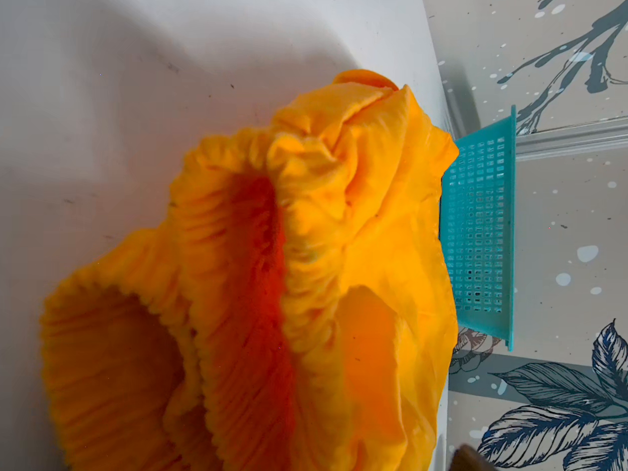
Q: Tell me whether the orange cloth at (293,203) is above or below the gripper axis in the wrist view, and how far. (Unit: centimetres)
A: Just 6.8 centimetres up.
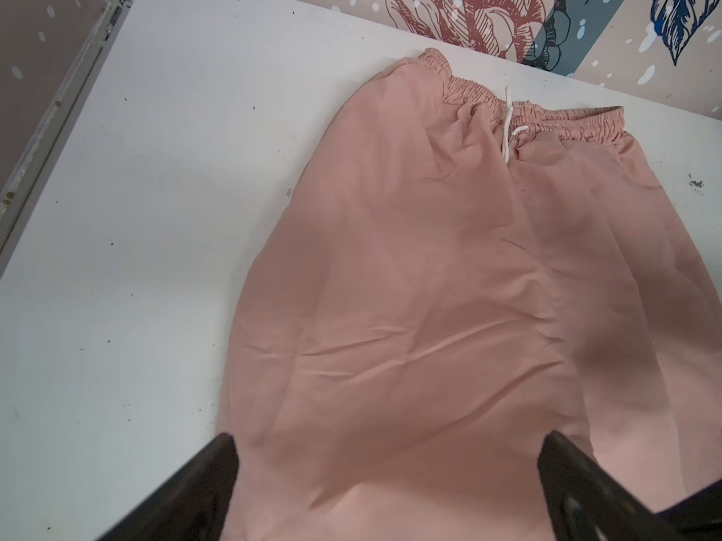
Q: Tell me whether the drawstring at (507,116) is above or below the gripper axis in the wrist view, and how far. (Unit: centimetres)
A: Just 7.3 centimetres up.
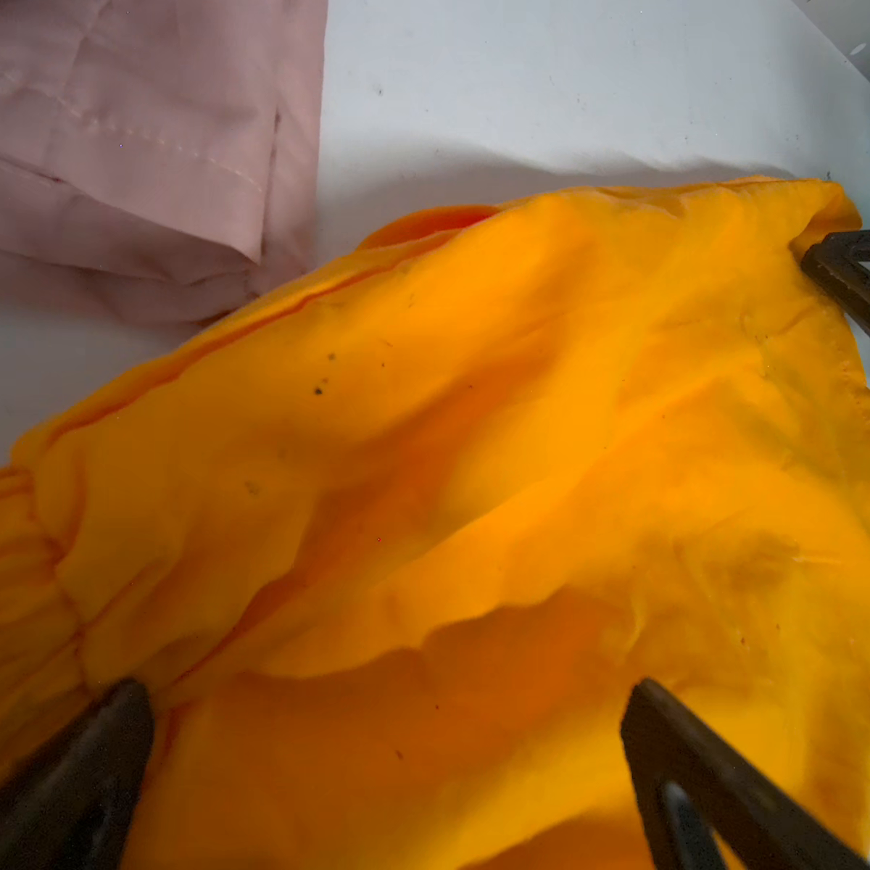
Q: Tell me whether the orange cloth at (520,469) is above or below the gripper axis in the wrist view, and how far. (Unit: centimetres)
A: Just 1.4 centimetres up.
